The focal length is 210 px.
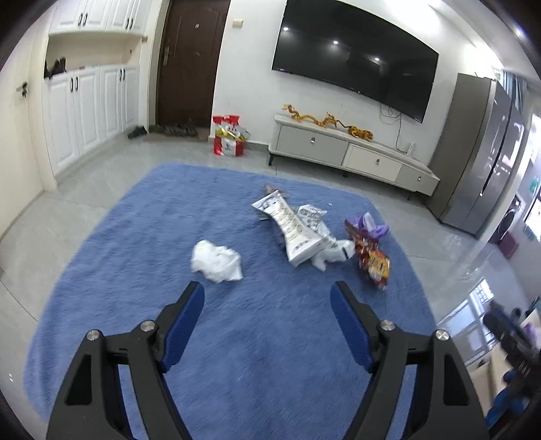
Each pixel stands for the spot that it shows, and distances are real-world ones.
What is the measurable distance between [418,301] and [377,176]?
172.7 centimetres

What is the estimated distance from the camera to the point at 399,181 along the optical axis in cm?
170.8

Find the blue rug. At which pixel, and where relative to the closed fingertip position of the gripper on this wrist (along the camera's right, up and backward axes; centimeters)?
(236, 355), offset (-3.3, -9.9, -5.8)

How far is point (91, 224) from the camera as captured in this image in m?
0.86

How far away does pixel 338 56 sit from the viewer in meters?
1.23

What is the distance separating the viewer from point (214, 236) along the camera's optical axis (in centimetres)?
31.7

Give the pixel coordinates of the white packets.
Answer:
(294, 230)

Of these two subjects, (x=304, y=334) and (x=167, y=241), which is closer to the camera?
(x=304, y=334)

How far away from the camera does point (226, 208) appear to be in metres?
0.37

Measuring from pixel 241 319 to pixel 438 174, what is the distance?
246.7 cm

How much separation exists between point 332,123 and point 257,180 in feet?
4.97

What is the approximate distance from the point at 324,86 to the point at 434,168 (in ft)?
4.94

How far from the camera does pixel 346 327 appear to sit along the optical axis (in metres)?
0.08

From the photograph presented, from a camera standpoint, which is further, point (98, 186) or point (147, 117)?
point (147, 117)

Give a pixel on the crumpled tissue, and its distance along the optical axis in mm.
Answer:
(216, 259), 254 mm

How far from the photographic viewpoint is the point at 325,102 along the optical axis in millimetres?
1551

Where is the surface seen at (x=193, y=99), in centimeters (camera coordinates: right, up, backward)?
(-89.5, 156.4, -206.3)

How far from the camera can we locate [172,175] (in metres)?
0.43

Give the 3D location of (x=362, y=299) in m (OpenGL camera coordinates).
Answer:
(0.138, -0.104, -0.267)

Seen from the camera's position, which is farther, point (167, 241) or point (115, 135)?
point (115, 135)
